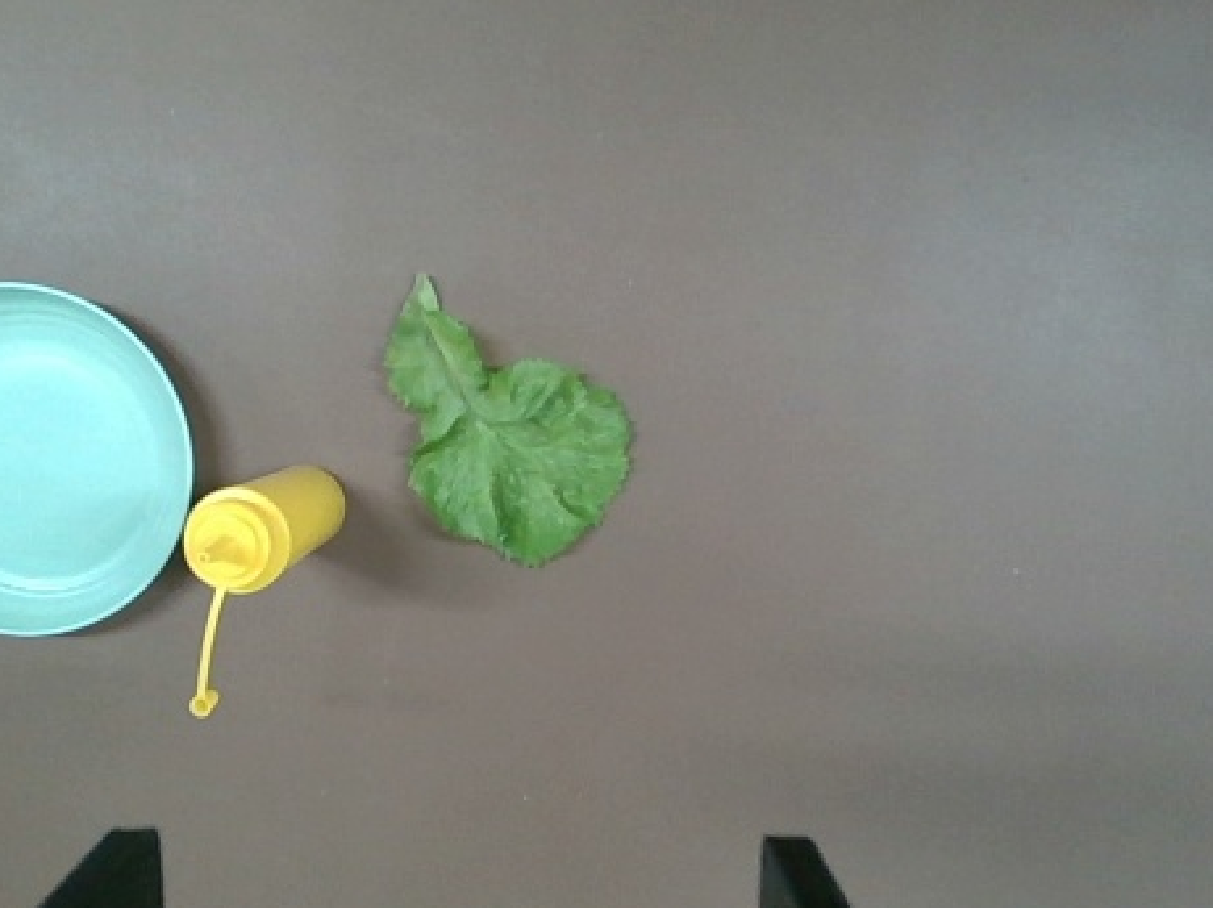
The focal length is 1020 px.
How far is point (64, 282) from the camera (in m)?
0.58
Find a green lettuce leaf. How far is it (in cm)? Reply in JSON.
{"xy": [522, 456], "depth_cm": 57.0}
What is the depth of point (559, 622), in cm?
59.3
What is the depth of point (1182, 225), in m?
0.56
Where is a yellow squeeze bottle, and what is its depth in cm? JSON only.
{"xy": [253, 530], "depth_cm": 43.7}
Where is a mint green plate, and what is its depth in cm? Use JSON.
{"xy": [14, 430], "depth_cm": 58.2}
